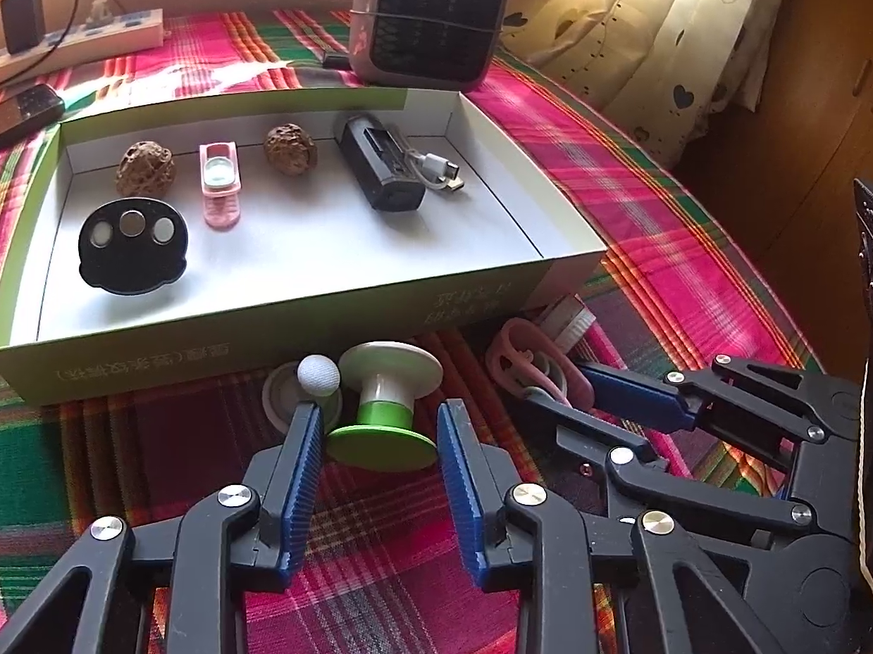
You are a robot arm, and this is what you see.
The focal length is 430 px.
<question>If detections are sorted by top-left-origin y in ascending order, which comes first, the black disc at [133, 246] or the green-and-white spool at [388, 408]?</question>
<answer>the black disc</answer>
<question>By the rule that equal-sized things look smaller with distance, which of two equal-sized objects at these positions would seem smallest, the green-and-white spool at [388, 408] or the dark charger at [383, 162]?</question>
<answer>the dark charger</answer>
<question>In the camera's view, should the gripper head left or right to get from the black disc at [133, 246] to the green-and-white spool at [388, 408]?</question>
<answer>right</answer>
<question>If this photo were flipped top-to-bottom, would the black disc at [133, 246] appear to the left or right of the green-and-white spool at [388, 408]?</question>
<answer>left</answer>
